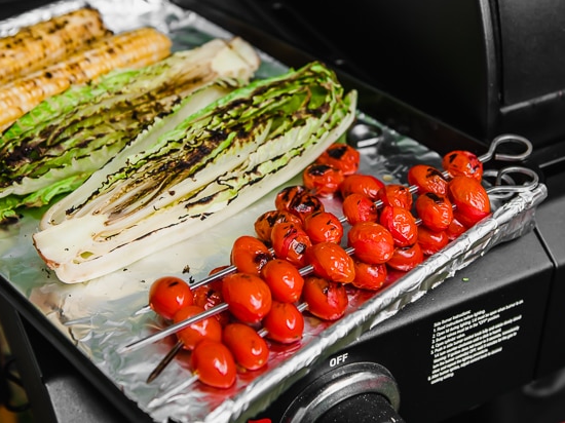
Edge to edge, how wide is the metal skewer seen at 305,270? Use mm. 22 mm
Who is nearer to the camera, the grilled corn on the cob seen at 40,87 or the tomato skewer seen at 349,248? The tomato skewer
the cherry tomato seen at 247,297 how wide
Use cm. 2.6 cm
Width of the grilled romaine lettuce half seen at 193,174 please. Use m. 0.074 m
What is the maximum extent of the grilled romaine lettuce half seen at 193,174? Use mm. 226 mm
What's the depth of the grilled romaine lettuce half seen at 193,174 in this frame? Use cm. 79.1 cm
